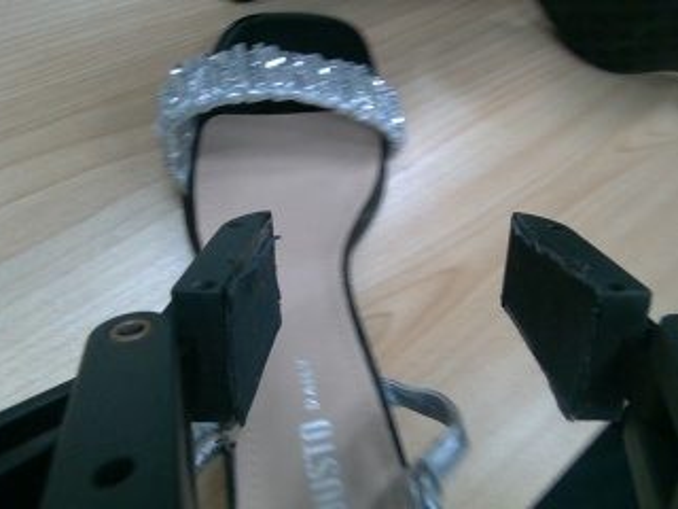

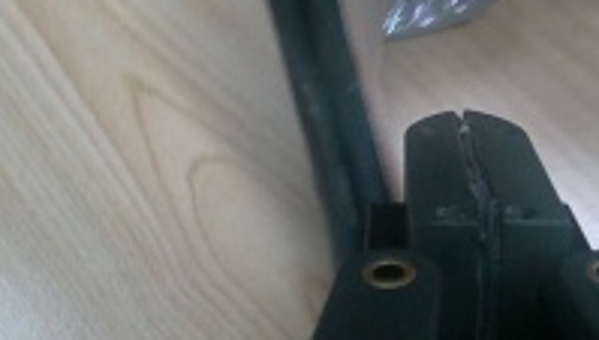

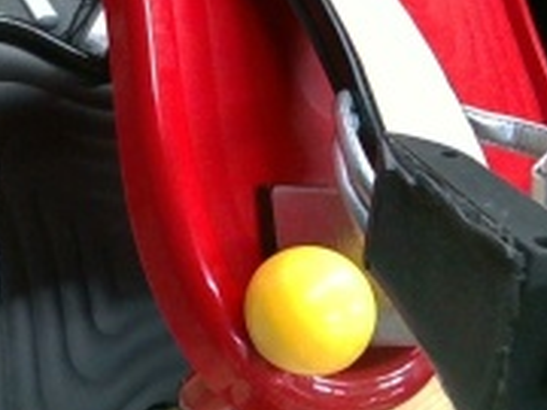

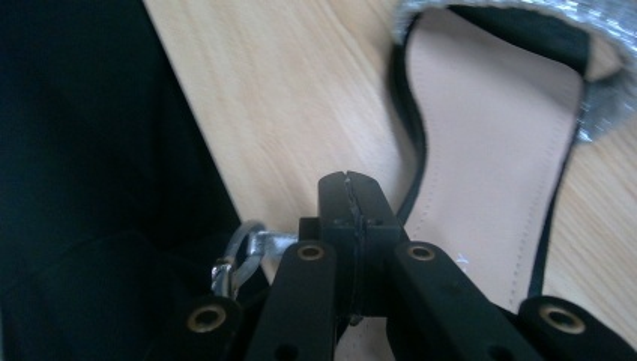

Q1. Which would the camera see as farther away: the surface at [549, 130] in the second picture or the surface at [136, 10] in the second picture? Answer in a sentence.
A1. For the surface at [549, 130] in the second picture versus the surface at [136, 10] in the second picture, the deeper object is the surface at [136, 10] in the second picture.

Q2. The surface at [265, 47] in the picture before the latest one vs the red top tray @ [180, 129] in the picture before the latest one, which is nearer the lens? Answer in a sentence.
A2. Of the surface at [265, 47] in the picture before the latest one and the red top tray @ [180, 129] in the picture before the latest one, the camera is closer to the red top tray @ [180, 129] in the picture before the latest one.

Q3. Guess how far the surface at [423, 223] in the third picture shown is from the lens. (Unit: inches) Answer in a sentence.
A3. The surface at [423, 223] in the third picture shown is at a depth of 3.8 in.

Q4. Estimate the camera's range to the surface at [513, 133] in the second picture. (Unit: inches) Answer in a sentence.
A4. The scene depth at the surface at [513, 133] in the second picture is 4.4 in.

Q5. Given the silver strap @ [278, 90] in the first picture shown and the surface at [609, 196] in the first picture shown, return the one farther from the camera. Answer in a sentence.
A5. Of the silver strap @ [278, 90] in the first picture shown and the surface at [609, 196] in the first picture shown, the camera is farther from the surface at [609, 196] in the first picture shown.

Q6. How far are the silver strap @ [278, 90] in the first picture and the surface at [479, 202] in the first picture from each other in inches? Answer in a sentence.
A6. Measured point to point, the silver strap @ [278, 90] in the first picture and the surface at [479, 202] in the first picture are 4.4 in apart.

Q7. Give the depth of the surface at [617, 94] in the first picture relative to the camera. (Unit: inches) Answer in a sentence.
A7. From the lens, the surface at [617, 94] in the first picture is about 10.9 in away.

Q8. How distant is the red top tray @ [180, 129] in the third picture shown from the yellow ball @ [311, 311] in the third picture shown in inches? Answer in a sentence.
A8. The yellow ball @ [311, 311] in the third picture shown and the red top tray @ [180, 129] in the third picture shown sit about 2.4 in from each other.

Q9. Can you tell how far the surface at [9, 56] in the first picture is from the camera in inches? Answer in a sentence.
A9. The scene depth at the surface at [9, 56] in the first picture is 7.5 in.

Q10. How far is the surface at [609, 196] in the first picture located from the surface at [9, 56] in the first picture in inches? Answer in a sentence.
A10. The straight-line distance between the surface at [609, 196] in the first picture and the surface at [9, 56] in the first picture is 11.6 in.

